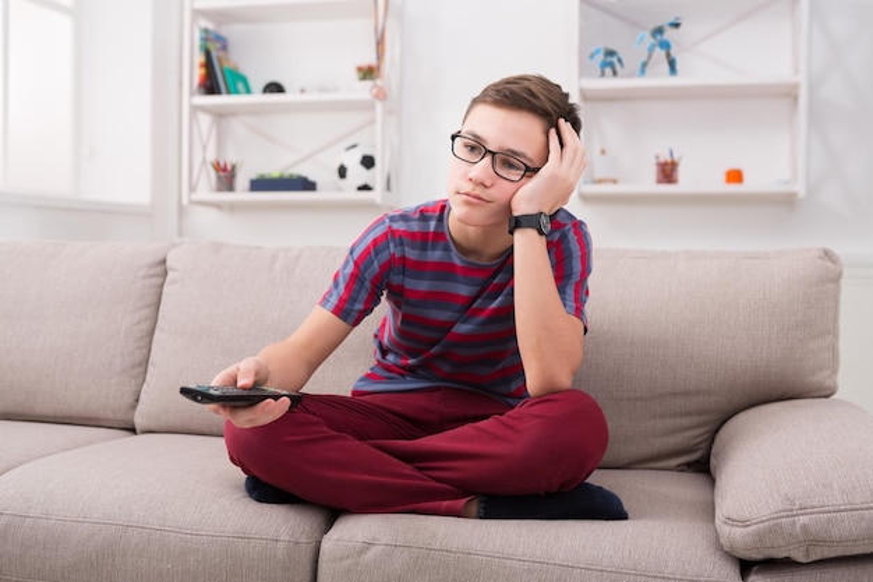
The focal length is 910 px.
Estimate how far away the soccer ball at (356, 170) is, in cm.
321.1
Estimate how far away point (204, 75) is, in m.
3.270
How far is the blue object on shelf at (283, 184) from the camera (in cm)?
321.9
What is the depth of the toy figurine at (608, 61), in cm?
292.6
